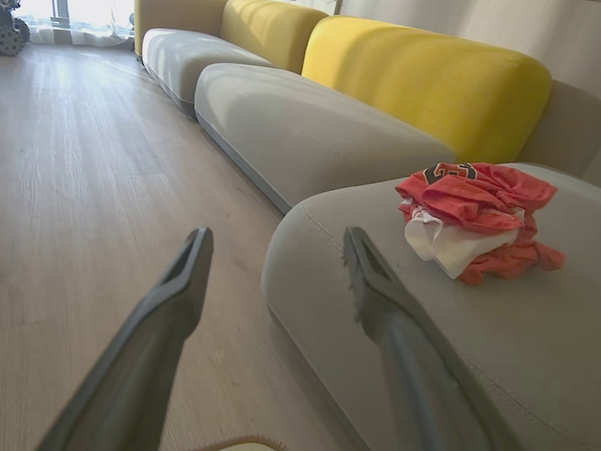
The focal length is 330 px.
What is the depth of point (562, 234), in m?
0.627
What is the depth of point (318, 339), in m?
0.539
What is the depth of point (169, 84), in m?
1.888
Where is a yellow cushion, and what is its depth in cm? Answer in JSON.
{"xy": [461, 87], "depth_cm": 111.0}
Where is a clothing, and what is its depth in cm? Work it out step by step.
Position in the image: (470, 204)
Edges: (404, 234), (540, 208)
Size in pixels = sqrt((540 - 404)**2 + (234 - 208)**2) = 138 px
Actual size ~ 19.0 cm
Distance = focal length * actual size / size in pixels = 330 * 19.0 / 138 = 45.4 cm
